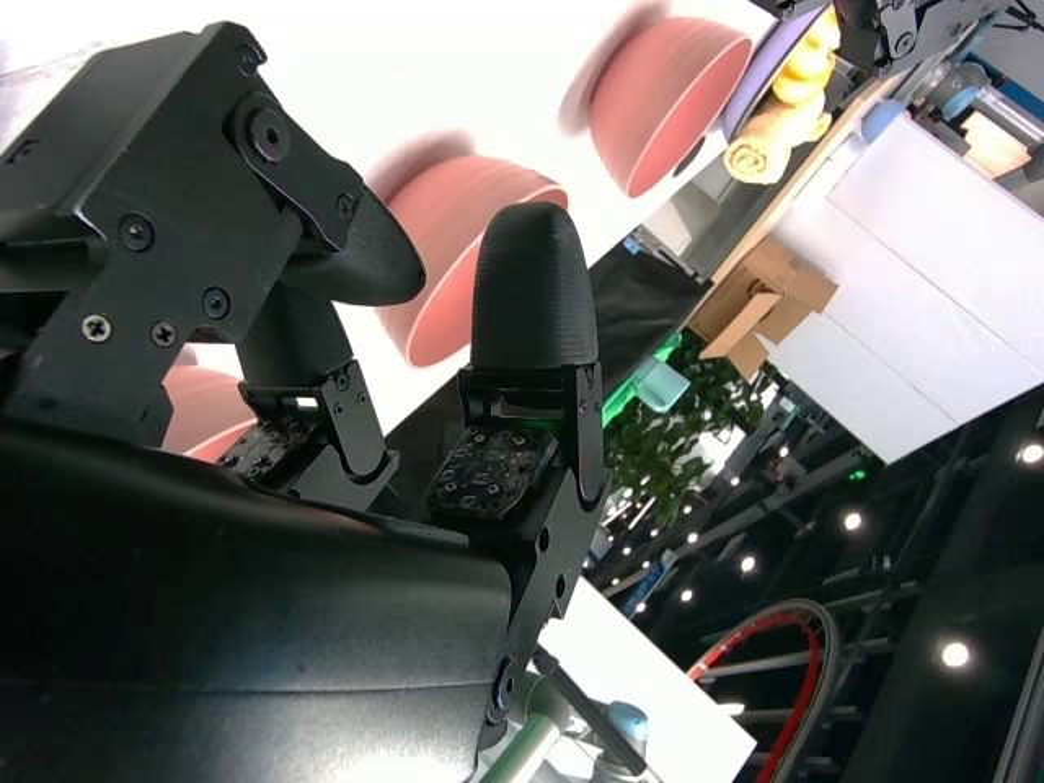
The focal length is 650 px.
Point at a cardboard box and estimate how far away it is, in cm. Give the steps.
Position in the image: (774, 289)
Opposite edges: (709, 358), (805, 262)
Apparent size = sqrt((805 - 709)**2 + (358 - 262)**2) = 136 px
Actual size ~ 48.0 cm
Depth = focal length * actual size / apparent size = 650 * 48.0 / 136 = 229.4 cm
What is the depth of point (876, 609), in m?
3.11
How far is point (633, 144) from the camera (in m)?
0.39
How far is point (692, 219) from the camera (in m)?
2.09
